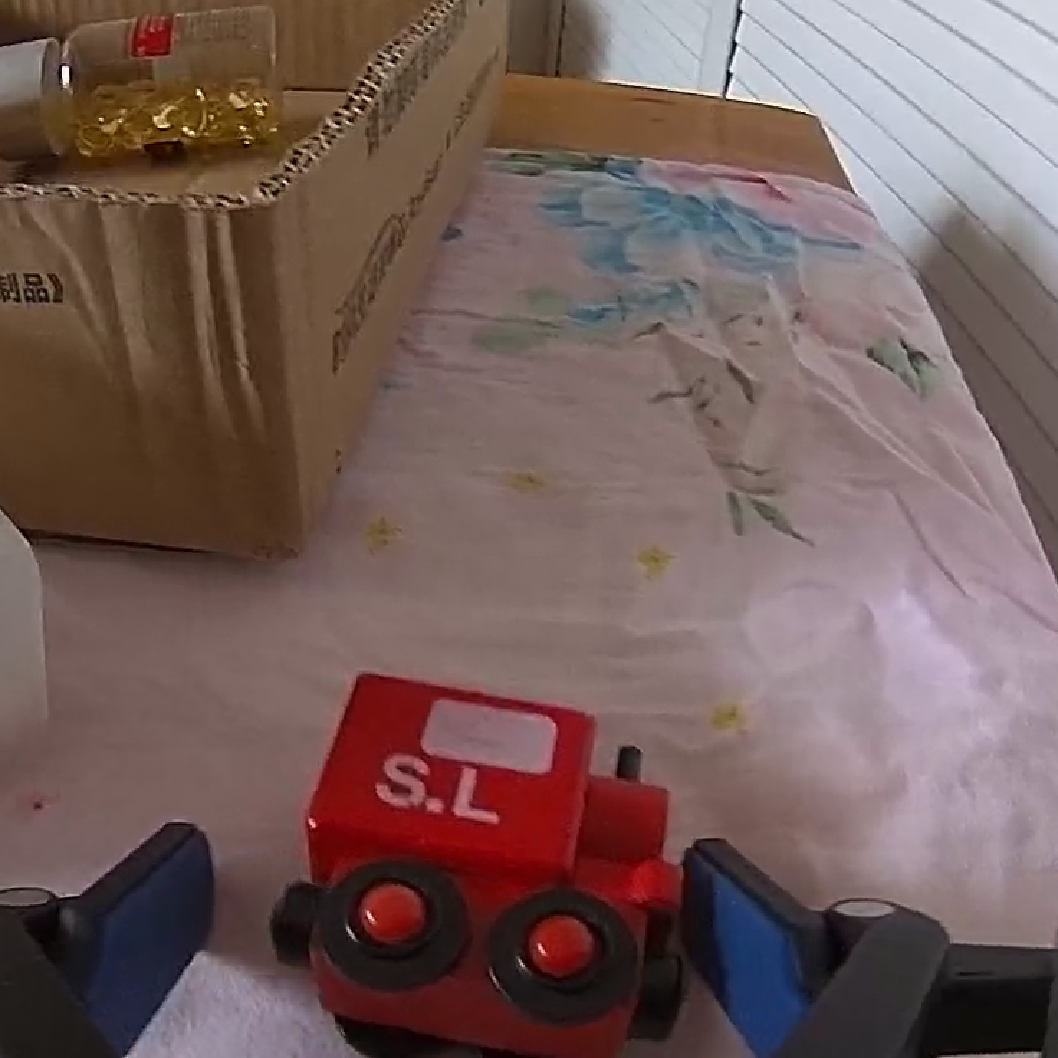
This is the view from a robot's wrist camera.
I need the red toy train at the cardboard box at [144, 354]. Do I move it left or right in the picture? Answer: left
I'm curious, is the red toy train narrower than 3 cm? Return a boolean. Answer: false
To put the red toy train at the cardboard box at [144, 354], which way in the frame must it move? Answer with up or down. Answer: up
